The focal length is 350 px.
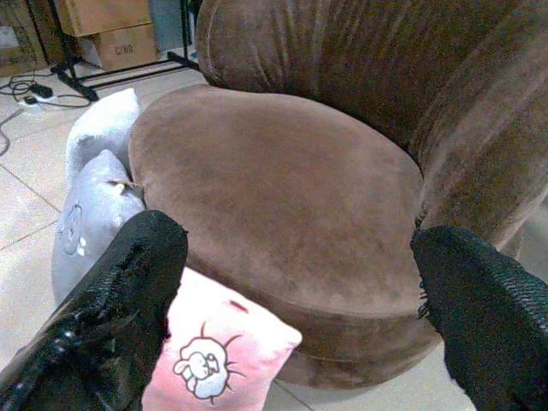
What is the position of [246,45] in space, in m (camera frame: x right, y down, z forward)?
(-0.068, -0.381, 0.839)

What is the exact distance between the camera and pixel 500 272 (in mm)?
71

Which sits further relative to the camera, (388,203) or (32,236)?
(32,236)

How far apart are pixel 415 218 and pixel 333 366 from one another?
0.265 meters

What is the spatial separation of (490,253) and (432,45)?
27.03 inches

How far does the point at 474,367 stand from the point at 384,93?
2.420ft

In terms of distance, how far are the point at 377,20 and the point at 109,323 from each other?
0.822 metres

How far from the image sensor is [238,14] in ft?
2.659

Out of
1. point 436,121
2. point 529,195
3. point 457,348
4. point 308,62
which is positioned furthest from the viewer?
point 308,62

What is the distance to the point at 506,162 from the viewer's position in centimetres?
38.7

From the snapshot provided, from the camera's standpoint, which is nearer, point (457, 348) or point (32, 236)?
point (457, 348)

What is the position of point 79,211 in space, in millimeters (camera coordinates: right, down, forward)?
(-301, 12, 537)

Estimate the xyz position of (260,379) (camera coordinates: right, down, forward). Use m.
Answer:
(-0.017, 0.219, 0.434)

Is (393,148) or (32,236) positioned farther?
(32,236)

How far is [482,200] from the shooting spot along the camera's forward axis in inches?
16.20

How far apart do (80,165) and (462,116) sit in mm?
690

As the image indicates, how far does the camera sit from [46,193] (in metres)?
1.099

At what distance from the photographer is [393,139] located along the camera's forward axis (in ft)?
2.434

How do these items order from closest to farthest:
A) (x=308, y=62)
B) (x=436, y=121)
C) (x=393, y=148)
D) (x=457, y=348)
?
(x=457, y=348) → (x=436, y=121) → (x=393, y=148) → (x=308, y=62)

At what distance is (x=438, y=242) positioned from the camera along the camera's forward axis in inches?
3.64

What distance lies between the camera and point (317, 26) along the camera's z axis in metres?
0.815

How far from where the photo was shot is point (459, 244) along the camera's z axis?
8.4cm

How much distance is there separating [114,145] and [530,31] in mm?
724
